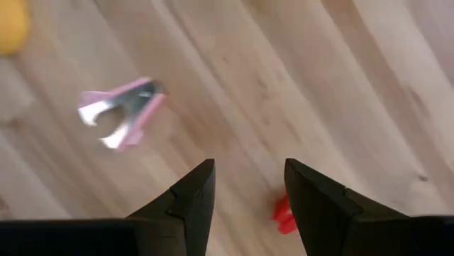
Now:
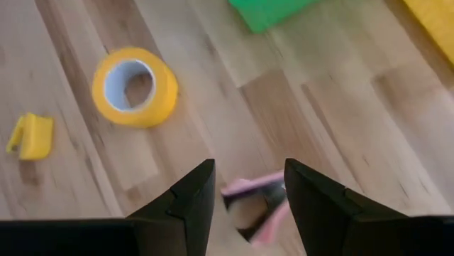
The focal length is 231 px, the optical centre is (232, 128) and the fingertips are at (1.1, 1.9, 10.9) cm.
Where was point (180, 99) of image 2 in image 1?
[32, 20]
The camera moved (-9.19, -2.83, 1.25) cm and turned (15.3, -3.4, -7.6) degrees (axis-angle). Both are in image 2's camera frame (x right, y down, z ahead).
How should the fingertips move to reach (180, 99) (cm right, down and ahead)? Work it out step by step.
In image 1: (32, 20)
Lens distortion: small
With the camera's turn undone = (32, 20) rotated by (-15.3, 3.4, 7.6) degrees = (81, 70)
Parallax in x = 81 - 180 = -99 px
Pixels from centre = 81 - 232 = -151 px
Depth = (focal length * move right - pixels from centre * move ahead) / parallax = (231 * (-9.19) - (-151) * 1.25) / (-99) = (-2122.89 - (-188.75)) / (-99) = -1934.14 / (-99) = 19.5 cm
Right of the camera = (x - centre x) * depth / focal length = (180 - 232) * 19.5 / 231 = -4.4 cm
Down from the camera = (y - centre y) * depth / focal length = (99 - 128) * 19.5 / 231 = -2.4 cm
From the fingertips = (right, down, depth) - fingertips = (-4.4, -2.4, 19.5) - (1.1, 1.9, 10.9) = (-5.5, -4.3, 8.6) cm
If I closed now, would that point be between the fingertips? no
